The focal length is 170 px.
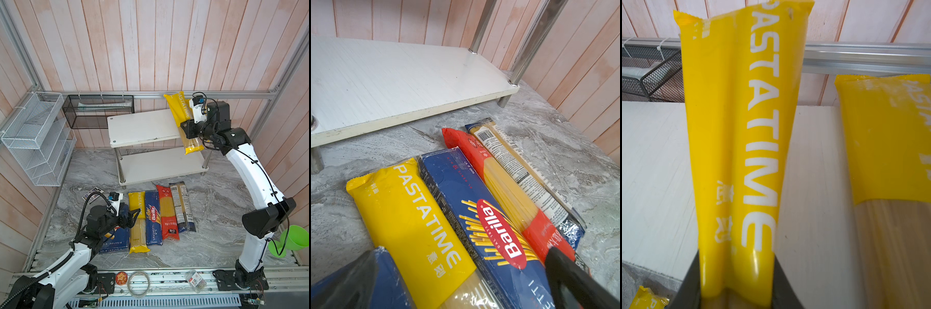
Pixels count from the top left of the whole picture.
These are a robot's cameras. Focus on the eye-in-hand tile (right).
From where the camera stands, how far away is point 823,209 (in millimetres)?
155

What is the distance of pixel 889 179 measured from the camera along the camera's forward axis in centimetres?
14.5

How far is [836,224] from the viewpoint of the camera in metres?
0.15

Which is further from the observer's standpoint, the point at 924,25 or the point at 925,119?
the point at 924,25

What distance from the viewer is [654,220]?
5.24 inches

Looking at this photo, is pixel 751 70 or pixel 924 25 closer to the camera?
pixel 751 70

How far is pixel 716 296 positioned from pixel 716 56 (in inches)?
3.42

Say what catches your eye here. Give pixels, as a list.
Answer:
- held bag [736,134]

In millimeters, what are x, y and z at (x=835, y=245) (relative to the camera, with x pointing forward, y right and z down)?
(140, 40, 61)

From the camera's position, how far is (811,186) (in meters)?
0.17

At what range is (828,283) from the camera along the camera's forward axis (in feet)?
0.41

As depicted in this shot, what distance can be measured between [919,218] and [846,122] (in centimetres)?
9.6

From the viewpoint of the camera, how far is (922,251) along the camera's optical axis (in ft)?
0.39

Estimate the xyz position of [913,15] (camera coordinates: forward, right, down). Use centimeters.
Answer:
(25.9, 15.9, -15.8)

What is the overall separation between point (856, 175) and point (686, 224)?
0.14 m

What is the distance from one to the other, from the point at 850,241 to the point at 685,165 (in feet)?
0.52

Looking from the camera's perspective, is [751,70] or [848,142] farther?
[848,142]

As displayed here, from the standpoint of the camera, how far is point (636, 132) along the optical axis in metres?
0.20
